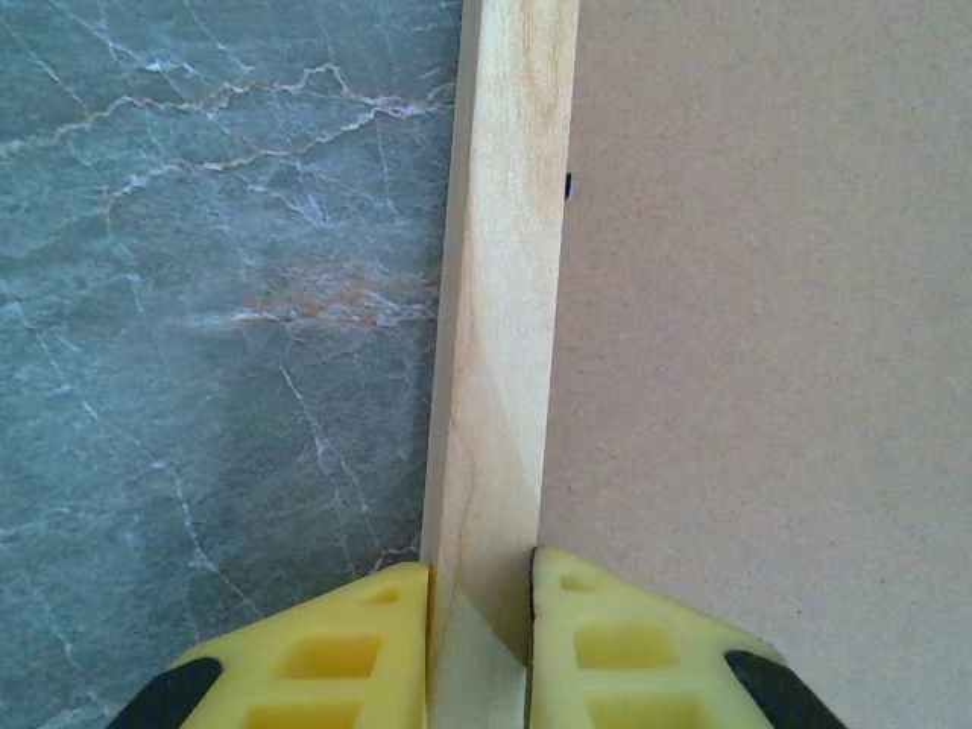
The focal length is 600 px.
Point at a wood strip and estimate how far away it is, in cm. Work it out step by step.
Location: (504, 216)
Edge pixels: (437, 359), (549, 367)
Size in pixels = √((549 − 437)² + (367 − 359)²) = 112 px
Actual size ≈ 1.9 cm
Depth = focal length × actual size ÷ size in pixels = 600 × 1.9 ÷ 112 = 10.2 cm
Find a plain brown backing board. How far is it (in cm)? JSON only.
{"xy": [761, 432], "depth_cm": 12.0}
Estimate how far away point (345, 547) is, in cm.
9.7
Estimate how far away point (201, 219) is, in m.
0.089
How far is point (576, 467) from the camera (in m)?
0.108
